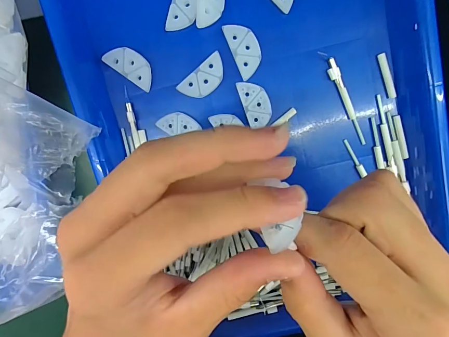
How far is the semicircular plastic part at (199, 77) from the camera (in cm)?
22.4
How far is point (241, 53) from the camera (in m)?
0.218
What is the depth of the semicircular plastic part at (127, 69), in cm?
22.1
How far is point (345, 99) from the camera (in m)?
0.226
